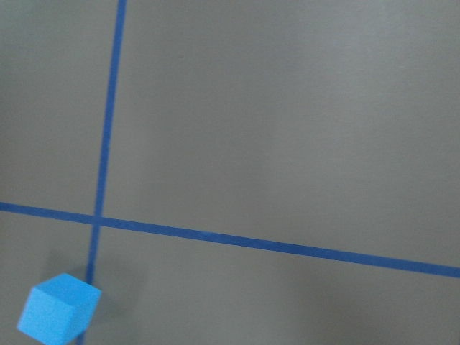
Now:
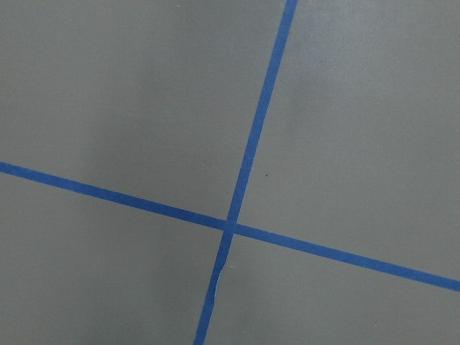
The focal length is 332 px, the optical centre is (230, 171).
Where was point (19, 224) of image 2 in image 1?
[157, 276]
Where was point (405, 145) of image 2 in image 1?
out of view
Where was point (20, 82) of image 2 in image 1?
[153, 147]
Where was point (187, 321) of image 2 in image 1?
out of view
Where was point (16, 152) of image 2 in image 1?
[152, 210]
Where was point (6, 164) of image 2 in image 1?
[143, 221]
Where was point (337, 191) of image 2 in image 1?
[457, 231]
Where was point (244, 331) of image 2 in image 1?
out of view
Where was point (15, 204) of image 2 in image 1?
[153, 258]
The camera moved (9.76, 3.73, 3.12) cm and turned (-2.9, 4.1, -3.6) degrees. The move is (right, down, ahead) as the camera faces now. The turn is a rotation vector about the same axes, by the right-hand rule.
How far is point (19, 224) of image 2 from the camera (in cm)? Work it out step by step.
In image 1: (157, 276)
Lens distortion: small
Corrected for the turn = (157, 276) rotated by (2.9, -4.1, 3.6) degrees = (127, 254)
Disparity in x = 127 - 19 = 108 px
Pixels from centre = 127 - 230 = -103 px
Depth = (focal length * move right - pixels from centre * move ahead) / disparity = (332 * 9.76 - (-103) * 3.12) / 108 = (3240.32 - (-321.36)) / 108 = 3561.68 / 108 = 33.0 cm
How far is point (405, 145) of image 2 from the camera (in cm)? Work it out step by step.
In image 1: out of view, so can't triangulate
Estimated depth: about 31.7 cm
